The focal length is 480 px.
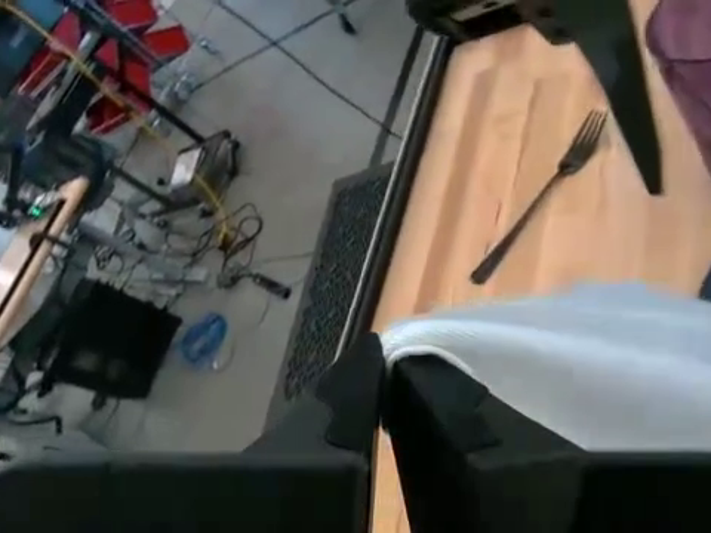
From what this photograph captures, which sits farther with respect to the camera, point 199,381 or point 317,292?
point 199,381

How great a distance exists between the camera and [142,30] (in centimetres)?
398.5

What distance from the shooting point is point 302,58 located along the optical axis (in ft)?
10.15

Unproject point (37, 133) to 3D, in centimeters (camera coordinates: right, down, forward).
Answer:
(-168.6, -70.3, 247.8)

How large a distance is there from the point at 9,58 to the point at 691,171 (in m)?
2.81

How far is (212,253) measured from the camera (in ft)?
8.60

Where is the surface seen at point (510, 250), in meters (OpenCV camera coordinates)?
(0.157, -0.016, 0.492)

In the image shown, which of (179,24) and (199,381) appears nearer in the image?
(199,381)

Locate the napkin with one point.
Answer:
(560, 356)

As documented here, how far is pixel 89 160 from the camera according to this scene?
2781 mm

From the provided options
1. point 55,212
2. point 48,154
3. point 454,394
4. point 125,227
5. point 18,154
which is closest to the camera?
point 454,394

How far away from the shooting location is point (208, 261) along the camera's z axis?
261.5 centimetres

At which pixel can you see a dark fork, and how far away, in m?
(538, 200), 0.496 m

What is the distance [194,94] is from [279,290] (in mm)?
2847

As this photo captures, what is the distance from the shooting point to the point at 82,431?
2.65 meters

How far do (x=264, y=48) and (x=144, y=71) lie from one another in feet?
3.40

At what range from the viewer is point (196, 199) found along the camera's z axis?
114.06 inches

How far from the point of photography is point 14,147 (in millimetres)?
2293

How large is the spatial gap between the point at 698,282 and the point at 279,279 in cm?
186.2
